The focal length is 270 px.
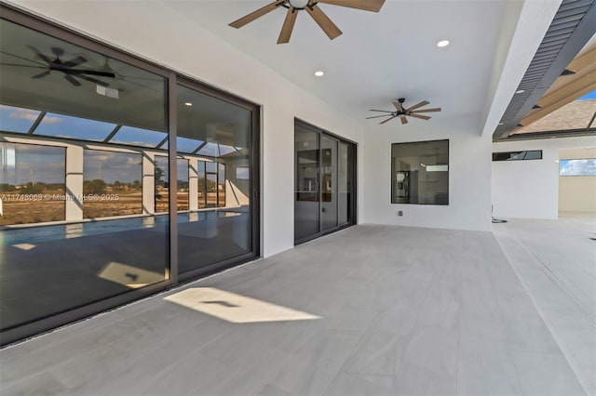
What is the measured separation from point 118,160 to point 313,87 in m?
3.66

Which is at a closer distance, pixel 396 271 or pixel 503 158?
pixel 396 271

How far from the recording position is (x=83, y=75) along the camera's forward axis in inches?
91.4

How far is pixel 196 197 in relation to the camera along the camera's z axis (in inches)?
132

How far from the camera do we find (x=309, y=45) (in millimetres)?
3609

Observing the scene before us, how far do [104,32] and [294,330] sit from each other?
2.92 meters

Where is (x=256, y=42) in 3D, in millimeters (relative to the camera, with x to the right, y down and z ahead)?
(-535, -2015, 3551)

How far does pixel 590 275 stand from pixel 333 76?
14.8 ft

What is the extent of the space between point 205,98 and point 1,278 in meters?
2.54

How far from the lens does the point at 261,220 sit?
423 cm

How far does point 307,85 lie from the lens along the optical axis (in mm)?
5055

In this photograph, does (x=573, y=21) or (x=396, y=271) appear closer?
(x=573, y=21)

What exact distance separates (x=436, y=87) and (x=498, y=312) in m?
4.14

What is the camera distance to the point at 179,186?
3076 mm

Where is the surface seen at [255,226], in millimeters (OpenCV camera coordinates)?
(-650, 436, 4219)

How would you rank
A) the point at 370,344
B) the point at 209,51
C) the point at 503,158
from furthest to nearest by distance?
the point at 503,158, the point at 209,51, the point at 370,344

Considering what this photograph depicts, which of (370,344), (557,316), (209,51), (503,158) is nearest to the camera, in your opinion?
(370,344)

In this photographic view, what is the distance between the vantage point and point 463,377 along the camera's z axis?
62.2 inches

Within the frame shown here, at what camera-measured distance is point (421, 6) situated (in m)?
2.83

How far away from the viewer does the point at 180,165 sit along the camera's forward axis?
10.2ft

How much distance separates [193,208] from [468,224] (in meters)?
6.83

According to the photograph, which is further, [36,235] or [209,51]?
[209,51]

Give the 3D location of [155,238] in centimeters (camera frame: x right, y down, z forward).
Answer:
(-149, 43, 289)
